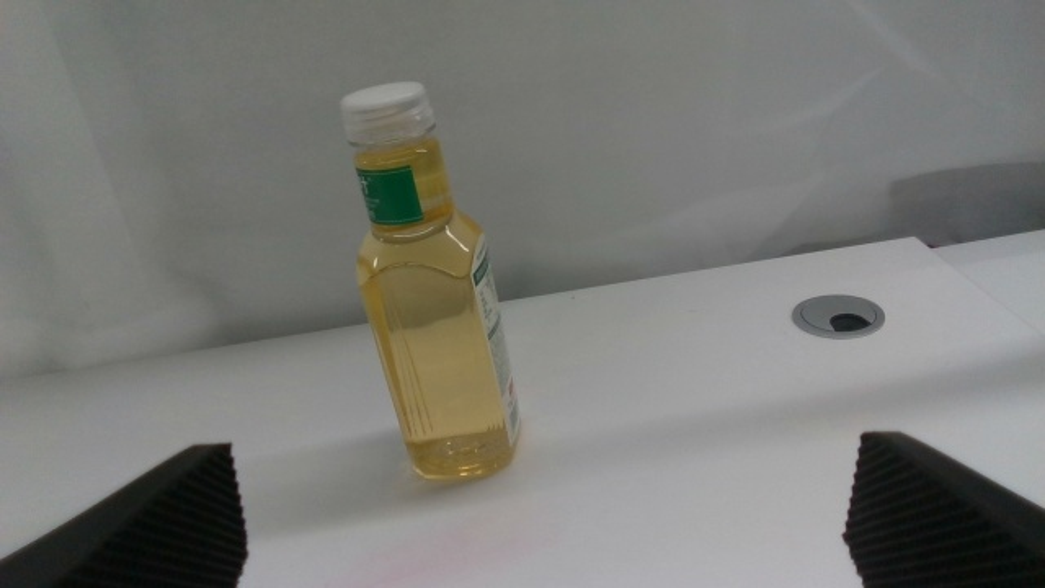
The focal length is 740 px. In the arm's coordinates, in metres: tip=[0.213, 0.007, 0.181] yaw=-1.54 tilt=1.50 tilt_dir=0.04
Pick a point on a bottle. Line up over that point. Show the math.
Bottle: pixel (422, 262)
Spot straight below the gripper: below the picture
Offset right in the picture ~ -0.056 m
Offset up in the picture ~ 0.211 m
Picture right, in the arm's axes = (cos(yaw), sin(yaw)) = (cos(-1.54), sin(-1.54)) = (0.031, -1.000)
Picture up, in the arm's axes = (-sin(yaw), cos(yaw)) = (1.000, 0.031)
Move = offset right * picture right + offset up * picture up = -0.056 * (0.031, -1.000) + 0.211 * (1.000, 0.031) = (0.209, 0.063) m
New position = tip + move = (0.213, 0.007) + (0.209, 0.063) = (0.422, 0.070) m
Distance to move = sqrt(0.209**2 + 0.063**2) = 0.218 m
Already lined up (within 0.02 m)? 0.218 >= 0.02, so no
